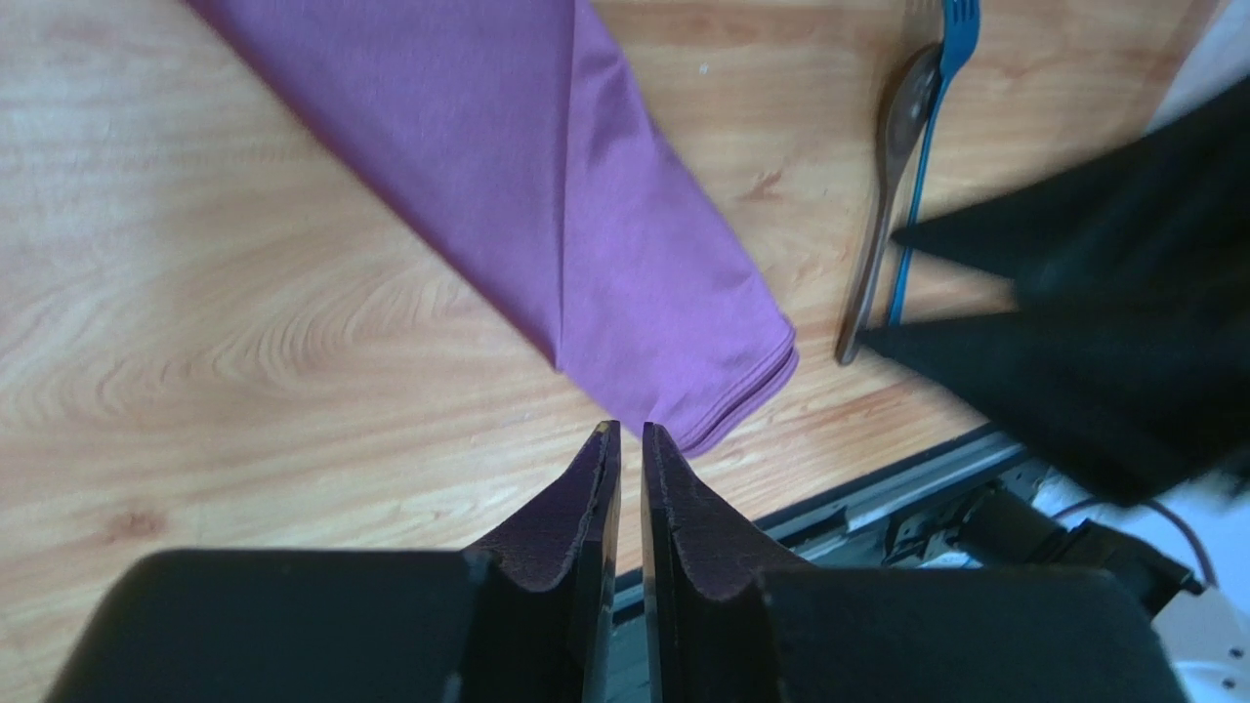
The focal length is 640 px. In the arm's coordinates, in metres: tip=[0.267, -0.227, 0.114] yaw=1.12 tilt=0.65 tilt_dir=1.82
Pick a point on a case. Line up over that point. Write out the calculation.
Case: pixel (587, 220)
Where the gripper would land: (501, 306)
Offset right in the picture ≈ 0.033 m
Offset up in the picture ≈ 0.027 m
Picture right, in the arm's axes = (cos(yaw), sin(yaw)) = (cos(1.12), sin(1.12)) = (0.436, 0.900)
Picture up, in the arm's axes = (-sin(yaw), cos(yaw)) = (-0.900, 0.436)
Move = offset right · picture right + offset up · picture up = 0.033 · (0.436, 0.900) + 0.027 · (-0.900, 0.436) = (-0.010, 0.041) m
New position = tip + move = (0.267, -0.227) + (-0.010, 0.041) = (0.257, -0.186) m
Length of the move = √((-0.010)² + 0.041²) = 0.042 m
Lined up already (within 0.02 m)? 0.042 ≥ 0.02, so no
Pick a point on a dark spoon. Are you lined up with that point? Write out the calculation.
Dark spoon: pixel (888, 190)
Where the gripper would land: (501, 306)
Offset right in the picture ≈ 0.197 m
Offset up in the picture ≈ 0.018 m
Picture right, in the arm's axes = (cos(yaw), sin(yaw)) = (cos(1.12), sin(1.12)) = (0.436, 0.900)
Picture up, in the arm's axes = (-sin(yaw), cos(yaw)) = (-0.900, 0.436)
Move = offset right · picture right + offset up · picture up = 0.197 · (0.436, 0.900) + 0.018 · (-0.900, 0.436) = (0.070, 0.185) m
New position = tip + move = (0.267, -0.227) + (0.070, 0.185) = (0.337, -0.042) m
Length of the move = √(0.070² + 0.185²) = 0.198 m
Lined up (within 0.02 m)? 0.198 ≥ 0.02, so no
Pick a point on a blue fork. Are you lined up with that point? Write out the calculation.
Blue fork: pixel (957, 37)
Where the gripper would land: (501, 306)
Offset right in the picture ≈ 0.205 m
Offset up in the picture ≈ 0.085 m
Picture right, in the arm's axes = (cos(yaw), sin(yaw)) = (cos(1.12), sin(1.12)) = (0.436, 0.900)
Picture up, in the arm's axes = (-sin(yaw), cos(yaw)) = (-0.900, 0.436)
Move = offset right · picture right + offset up · picture up = 0.205 · (0.436, 0.900) + 0.085 · (-0.900, 0.436) = (0.013, 0.222) m
New position = tip + move = (0.267, -0.227) + (0.013, 0.222) = (0.280, -0.005) m
Length of the move = √(0.013² + 0.222²) = 0.222 m
Lined up (within 0.02 m)? 0.222 ≥ 0.02, so no
